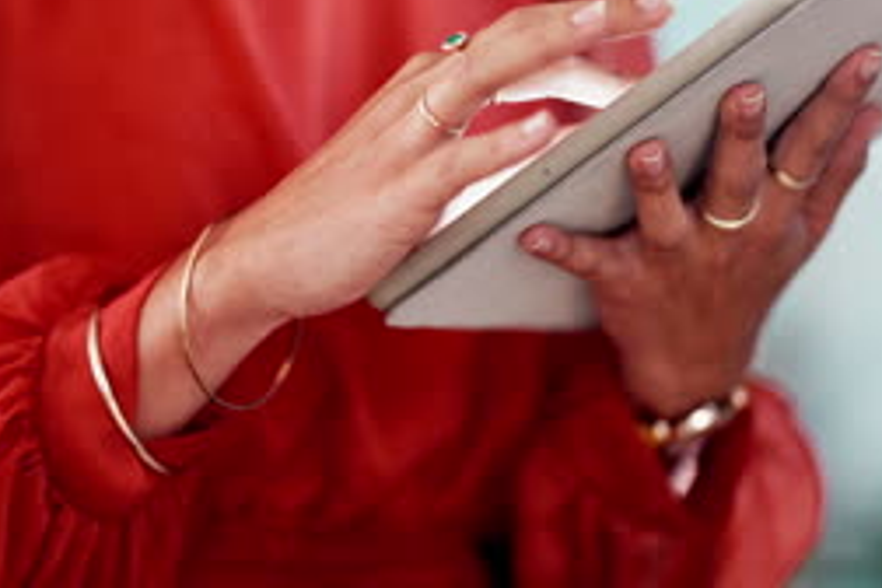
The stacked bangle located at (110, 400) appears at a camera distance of 934 mm.
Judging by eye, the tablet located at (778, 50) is 907 mm from the camera.
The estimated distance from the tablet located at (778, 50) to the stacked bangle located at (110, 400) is 261 mm.
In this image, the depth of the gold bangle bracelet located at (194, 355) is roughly 940 mm.
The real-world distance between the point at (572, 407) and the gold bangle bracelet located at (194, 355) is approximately 217 mm.
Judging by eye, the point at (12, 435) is 934 mm from the camera.
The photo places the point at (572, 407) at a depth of 1094 mm.
